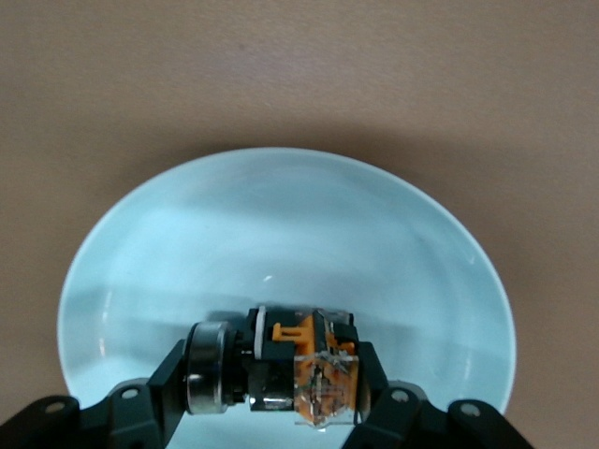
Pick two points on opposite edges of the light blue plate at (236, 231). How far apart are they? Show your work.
Real size ≈ 16.1 cm
Opposite edges: (68, 276), (499, 280)
Size in pixels = √((499 − 68)² + (280 − 276)²) = 431 px
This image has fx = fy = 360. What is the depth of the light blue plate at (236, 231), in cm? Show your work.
Depth = focal length × real size ÷ size in pixels = 360 × 16.1 ÷ 431 = 13.4 cm
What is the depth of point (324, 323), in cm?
14.7
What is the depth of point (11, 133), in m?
0.142
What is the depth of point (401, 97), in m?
0.132
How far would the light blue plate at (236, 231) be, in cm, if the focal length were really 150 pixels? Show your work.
Depth = focal length × real size ÷ size in pixels = 150 × 16.1 ÷ 431 = 5.6 cm
